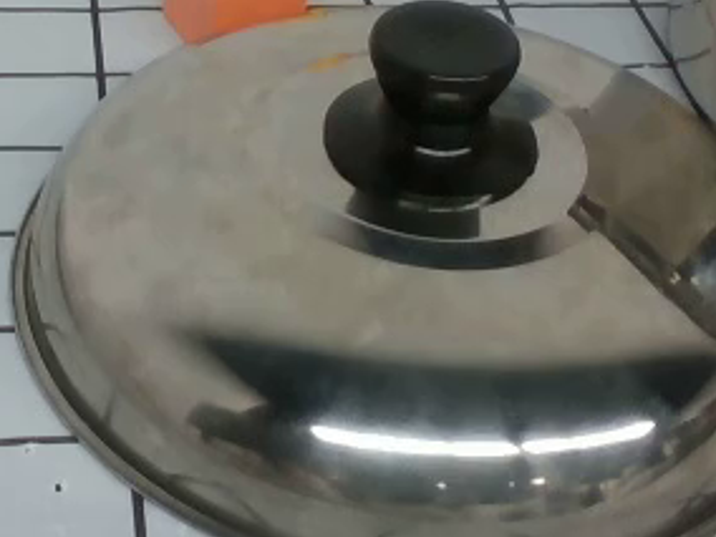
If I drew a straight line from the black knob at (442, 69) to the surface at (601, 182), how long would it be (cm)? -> approx 5.8 cm
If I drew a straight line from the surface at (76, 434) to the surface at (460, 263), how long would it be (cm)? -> approx 10.3 cm
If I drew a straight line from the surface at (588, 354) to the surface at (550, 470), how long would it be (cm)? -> approx 2.8 cm
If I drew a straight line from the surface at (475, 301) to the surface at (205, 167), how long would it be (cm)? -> approx 7.9 cm
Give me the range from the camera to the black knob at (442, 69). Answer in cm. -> I'd say 35.5 cm.
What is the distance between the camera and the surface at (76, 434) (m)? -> Roughly 0.370 m from the viewpoint.
